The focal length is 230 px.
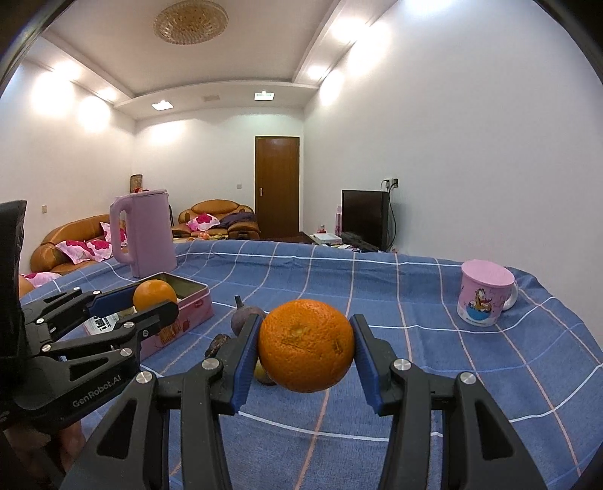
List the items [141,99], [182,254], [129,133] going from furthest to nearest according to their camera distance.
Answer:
[129,133] > [141,99] > [182,254]

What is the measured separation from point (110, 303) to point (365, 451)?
0.761 feet

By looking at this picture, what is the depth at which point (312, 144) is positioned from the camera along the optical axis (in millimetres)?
3625

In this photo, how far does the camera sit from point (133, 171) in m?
3.47

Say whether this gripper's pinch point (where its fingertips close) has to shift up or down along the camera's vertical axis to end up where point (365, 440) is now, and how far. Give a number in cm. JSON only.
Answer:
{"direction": "down", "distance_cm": 11.0}

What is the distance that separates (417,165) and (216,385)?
1.65 m

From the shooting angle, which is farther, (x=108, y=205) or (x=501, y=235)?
(x=108, y=205)

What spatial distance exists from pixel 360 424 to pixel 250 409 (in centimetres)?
10.0

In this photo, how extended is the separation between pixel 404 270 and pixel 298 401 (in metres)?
0.33

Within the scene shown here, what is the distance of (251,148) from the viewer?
404.1 centimetres

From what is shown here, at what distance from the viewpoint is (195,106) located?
11.094 feet

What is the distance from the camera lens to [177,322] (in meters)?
0.27

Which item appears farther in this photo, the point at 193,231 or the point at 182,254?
the point at 193,231

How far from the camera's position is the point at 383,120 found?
63.53 inches

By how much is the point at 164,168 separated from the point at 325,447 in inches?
190.93

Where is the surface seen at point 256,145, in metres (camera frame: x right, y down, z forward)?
(-0.916, -2.209, 4.049)

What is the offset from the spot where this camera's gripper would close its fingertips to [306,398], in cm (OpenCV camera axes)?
(0.2, 9.6, 6.3)

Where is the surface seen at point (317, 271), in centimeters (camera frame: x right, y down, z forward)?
(2.8, 2.5, 46.5)

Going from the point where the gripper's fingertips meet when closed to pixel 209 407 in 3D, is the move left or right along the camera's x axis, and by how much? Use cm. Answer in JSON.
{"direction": "left", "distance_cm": 2.9}

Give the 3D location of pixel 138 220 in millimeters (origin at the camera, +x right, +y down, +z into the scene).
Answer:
(-398, -94, 446)

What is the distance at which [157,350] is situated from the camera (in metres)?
0.24

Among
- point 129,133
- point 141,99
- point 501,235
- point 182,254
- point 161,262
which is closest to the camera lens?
point 161,262

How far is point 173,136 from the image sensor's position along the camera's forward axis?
11.629 ft

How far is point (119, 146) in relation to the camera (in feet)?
9.34

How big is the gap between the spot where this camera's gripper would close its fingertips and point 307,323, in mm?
34

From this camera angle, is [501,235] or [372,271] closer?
[372,271]

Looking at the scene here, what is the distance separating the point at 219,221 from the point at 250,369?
3689 mm
